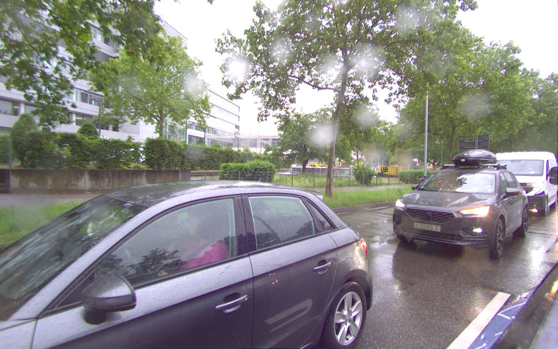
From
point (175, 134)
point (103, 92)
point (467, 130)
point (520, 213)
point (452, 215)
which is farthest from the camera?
point (175, 134)

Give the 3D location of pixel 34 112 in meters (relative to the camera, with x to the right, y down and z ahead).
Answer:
(-6.45, -1.52, 7.74)

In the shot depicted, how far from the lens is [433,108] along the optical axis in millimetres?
23231

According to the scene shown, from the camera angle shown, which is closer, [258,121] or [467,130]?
[258,121]

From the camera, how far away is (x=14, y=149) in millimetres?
14377

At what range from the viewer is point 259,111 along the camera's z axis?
1374cm

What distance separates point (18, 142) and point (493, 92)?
95.2ft

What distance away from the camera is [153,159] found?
1736 cm

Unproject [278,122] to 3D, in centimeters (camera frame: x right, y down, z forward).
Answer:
(18, -247, 1537)

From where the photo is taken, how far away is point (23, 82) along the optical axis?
694 cm

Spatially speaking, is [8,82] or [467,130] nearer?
[8,82]

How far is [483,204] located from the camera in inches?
196

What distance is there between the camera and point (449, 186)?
24.0 feet

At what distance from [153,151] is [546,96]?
43.9m

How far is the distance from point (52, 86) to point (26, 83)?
59 cm

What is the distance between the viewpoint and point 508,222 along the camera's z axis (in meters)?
5.47

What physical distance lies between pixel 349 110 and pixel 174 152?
11262 millimetres

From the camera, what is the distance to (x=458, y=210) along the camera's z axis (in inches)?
201

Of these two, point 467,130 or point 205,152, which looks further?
point 467,130

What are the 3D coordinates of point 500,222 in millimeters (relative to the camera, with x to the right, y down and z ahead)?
(3947, 857, 5047)

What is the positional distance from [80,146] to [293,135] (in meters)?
22.2

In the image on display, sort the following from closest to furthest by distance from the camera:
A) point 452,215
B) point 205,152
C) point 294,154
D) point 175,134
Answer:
point 452,215 → point 205,152 → point 294,154 → point 175,134

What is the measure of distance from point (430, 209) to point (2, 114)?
4187 centimetres
